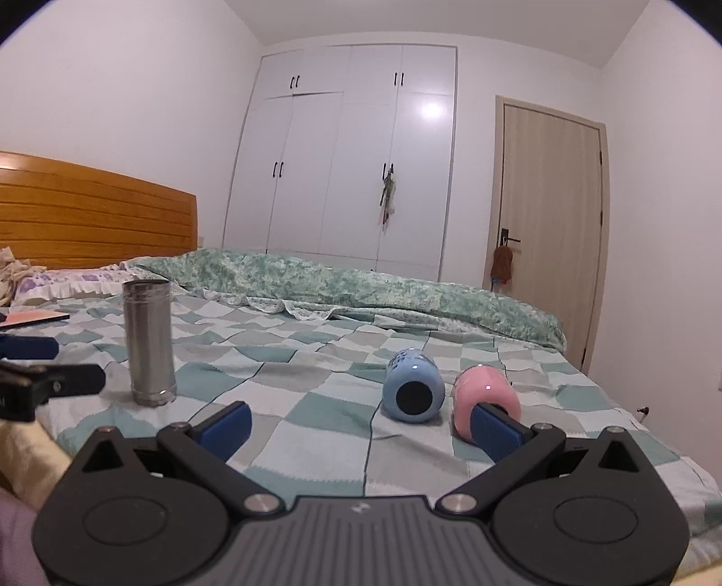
Of pixel column 611, row 452 and pixel column 472, row 475, the more remote from the camera is pixel column 472, row 475.
From the viewpoint of this photo, pixel column 154, row 461 is 7.5 centimeters away.
Judging by eye, pixel column 602, row 373 is 187.2 centimeters from the camera.
In the comparison between pixel column 331, row 487 and pixel column 235, row 260, the closer to the camera is pixel column 331, row 487.
